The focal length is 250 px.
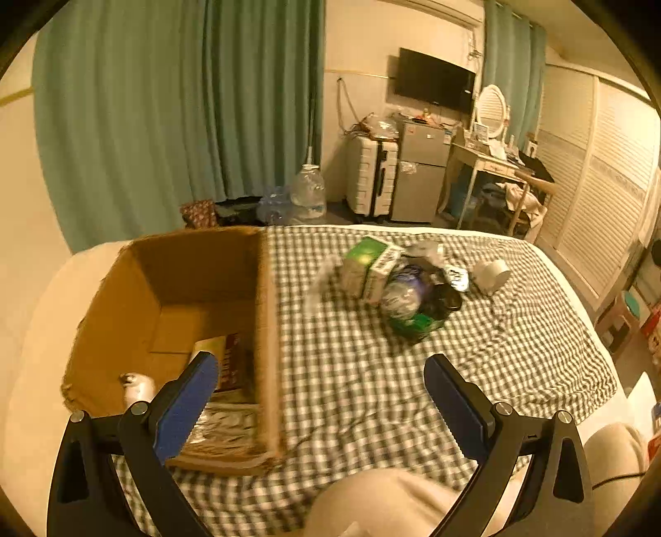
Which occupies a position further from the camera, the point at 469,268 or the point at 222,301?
the point at 469,268

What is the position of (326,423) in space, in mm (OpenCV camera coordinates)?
(7, 178, 280)

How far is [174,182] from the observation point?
1273 mm

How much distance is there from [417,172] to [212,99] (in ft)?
5.38

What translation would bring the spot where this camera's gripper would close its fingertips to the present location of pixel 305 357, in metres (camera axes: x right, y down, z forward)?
(-0.023, 0.076, 0.224)

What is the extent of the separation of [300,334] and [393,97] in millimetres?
1986

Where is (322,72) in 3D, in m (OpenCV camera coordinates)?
(0.010, -1.529, 1.412)

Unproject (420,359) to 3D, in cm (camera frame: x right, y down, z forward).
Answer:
(15.1, 12.1, 35.3)

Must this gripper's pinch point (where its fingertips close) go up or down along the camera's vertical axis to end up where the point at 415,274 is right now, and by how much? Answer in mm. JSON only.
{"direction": "up", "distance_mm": 45}

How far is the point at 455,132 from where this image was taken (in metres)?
1.65

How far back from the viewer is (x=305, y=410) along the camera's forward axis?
0.963 ft

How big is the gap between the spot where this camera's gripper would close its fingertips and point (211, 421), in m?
0.20

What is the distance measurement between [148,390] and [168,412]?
0.28 metres

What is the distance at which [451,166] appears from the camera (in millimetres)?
1774

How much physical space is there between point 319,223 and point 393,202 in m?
0.58

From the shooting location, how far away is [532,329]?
0.38 meters

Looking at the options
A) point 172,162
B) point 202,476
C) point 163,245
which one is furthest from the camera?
point 172,162

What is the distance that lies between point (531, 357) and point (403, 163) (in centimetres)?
155.4

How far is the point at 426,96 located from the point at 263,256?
2057mm

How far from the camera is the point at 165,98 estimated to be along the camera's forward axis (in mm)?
931

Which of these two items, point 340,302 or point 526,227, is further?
point 526,227

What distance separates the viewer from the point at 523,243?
591 mm

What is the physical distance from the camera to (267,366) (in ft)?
0.67

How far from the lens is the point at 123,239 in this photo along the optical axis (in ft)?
2.54

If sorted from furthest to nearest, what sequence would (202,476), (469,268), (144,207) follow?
(144,207)
(469,268)
(202,476)

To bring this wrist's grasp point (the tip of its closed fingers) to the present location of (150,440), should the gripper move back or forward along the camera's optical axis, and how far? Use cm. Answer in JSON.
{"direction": "back", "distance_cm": 8.0}

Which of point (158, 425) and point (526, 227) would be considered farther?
point (526, 227)
